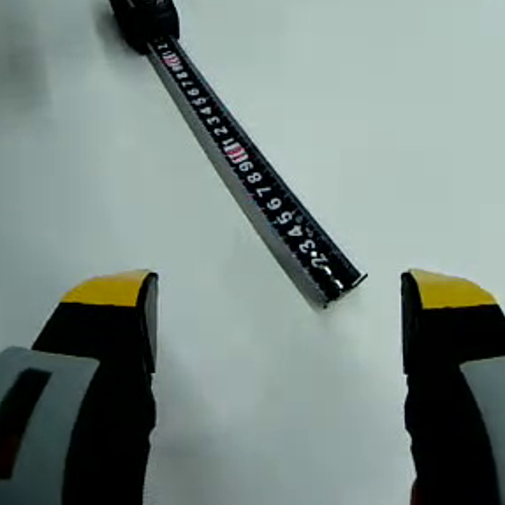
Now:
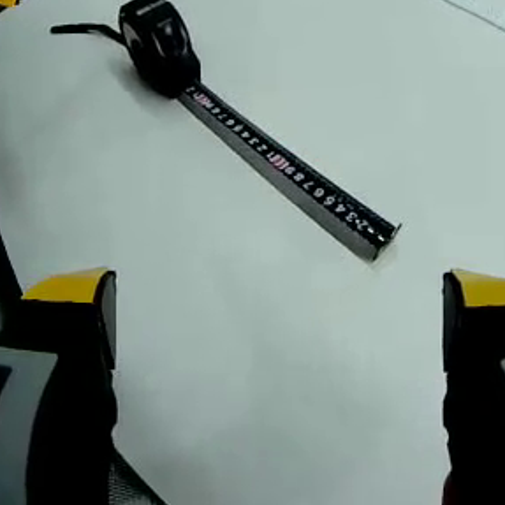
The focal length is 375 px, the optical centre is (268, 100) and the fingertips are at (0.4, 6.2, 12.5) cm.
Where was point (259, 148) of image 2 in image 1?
[217, 131]
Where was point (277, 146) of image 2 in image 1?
[239, 131]
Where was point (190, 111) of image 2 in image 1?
[156, 72]
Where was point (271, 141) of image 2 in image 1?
[234, 123]
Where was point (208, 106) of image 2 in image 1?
[175, 69]
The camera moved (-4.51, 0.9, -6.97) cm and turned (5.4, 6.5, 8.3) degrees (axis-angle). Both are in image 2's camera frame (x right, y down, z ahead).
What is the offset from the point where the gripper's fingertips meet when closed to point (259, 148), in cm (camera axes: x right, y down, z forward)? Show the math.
In image 1: (217, 131)
Lens distortion: small
Without the rotation = (217, 131) rotated by (-5.4, -6.5, -8.3) degrees = (180, 178)
Shift in x = 180 - 259 = -79 px
Pixels from centre = 180 - 268 = -88 px
Depth = (focal length × move right - pixels from centre × move ahead) / shift = (375 × (-4.51) - (-88) × (-6.97)) / (-79) = (-1691.25 - 613.36) / (-79) = -2304.61 / (-79) = 29.2 cm
Right of the camera = (x - centre x) × depth / focal length = (259 - 268) × 29.2 / 375 = -0.7 cm
Down from the camera = (y - centre y) × depth / focal length = (148 - 100) × 29.2 / 375 = 3.7 cm
From the fingertips = (right, down, depth) - fingertips = (-0.7, 3.7, 29.2) - (0.4, 6.2, 12.5) = (-1.1, -2.5, 16.7) cm
Between the fingers? no
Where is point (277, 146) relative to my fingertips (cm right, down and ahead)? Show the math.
In image 1: (239, 131)
Lens distortion: small
Without the rotation = (239, 131) rotated by (-5.4, -6.5, -8.3) degrees = (203, 175)
Shift in x = 203 - 277 = -74 px
Pixels from centre = 203 - 268 = -65 px
Depth = (focal length × move right - pixels from centre × move ahead) / shift = (375 × (-4.51) - (-65) × (-6.97)) / (-74) = (-1691.25 - 453.05) / (-74) = -2144.3 / (-74) = 29.0 cm
Right of the camera = (x - centre x) × depth / focal length = (277 - 268) × 29.0 / 375 = 0.7 cm
Down from the camera = (y - centre y) × depth / focal length = (146 - 100) × 29.0 / 375 = 3.6 cm
From the fingertips = (right, down, depth) - fingertips = (0.7, 3.6, 29.0) - (0.4, 6.2, 12.5) = (0.3, -2.6, 16.5) cm
Between the fingers? no
